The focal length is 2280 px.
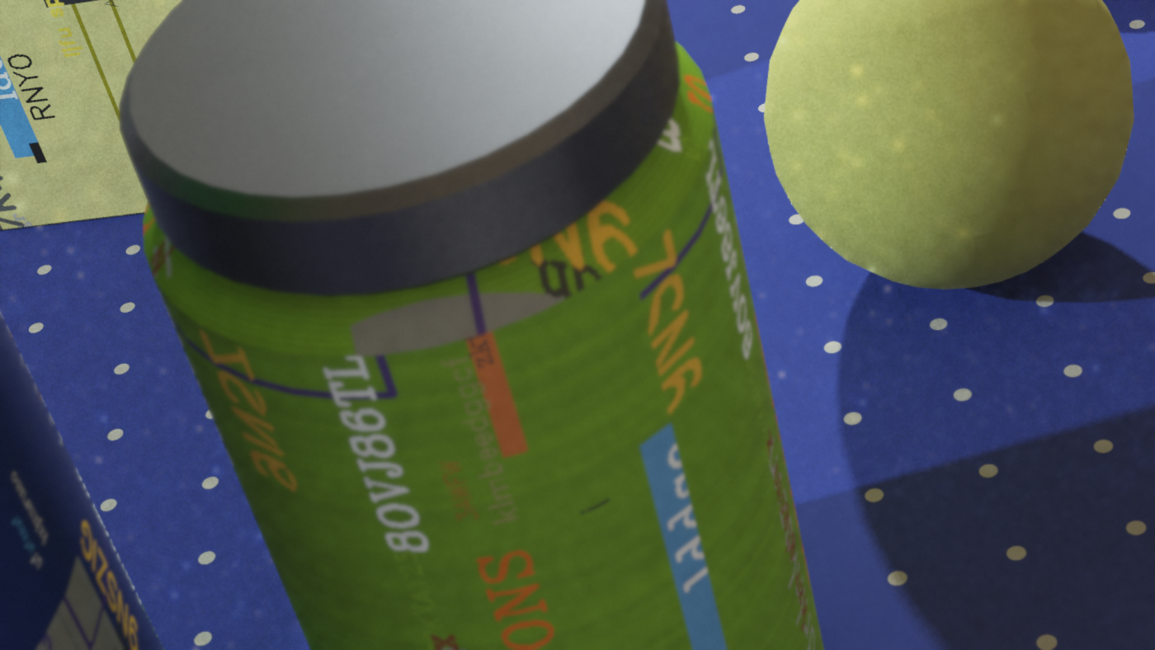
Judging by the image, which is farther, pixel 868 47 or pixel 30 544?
pixel 868 47

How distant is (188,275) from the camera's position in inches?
10.98

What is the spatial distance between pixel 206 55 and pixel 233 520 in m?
0.16

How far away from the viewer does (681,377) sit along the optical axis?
28.5cm

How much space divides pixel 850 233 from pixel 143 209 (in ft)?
0.57

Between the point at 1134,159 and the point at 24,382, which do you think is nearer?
the point at 24,382

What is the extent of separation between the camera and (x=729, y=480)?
301mm

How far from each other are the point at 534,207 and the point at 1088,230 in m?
0.20

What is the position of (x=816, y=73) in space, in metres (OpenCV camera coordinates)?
(0.042, -0.044, 0.397)

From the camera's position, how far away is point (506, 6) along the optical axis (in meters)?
0.28

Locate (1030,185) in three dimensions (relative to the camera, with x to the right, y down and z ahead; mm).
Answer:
(78, -24, 390)

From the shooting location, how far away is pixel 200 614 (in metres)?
0.41

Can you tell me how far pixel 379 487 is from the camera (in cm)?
28.0

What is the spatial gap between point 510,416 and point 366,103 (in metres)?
0.04

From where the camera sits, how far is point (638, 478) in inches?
11.28

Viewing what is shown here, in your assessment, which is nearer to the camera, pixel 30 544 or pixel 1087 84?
pixel 30 544

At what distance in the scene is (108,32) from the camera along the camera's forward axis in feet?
1.55

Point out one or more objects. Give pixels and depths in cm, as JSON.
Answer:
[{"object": "ball", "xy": [949, 130], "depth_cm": 38.5}]
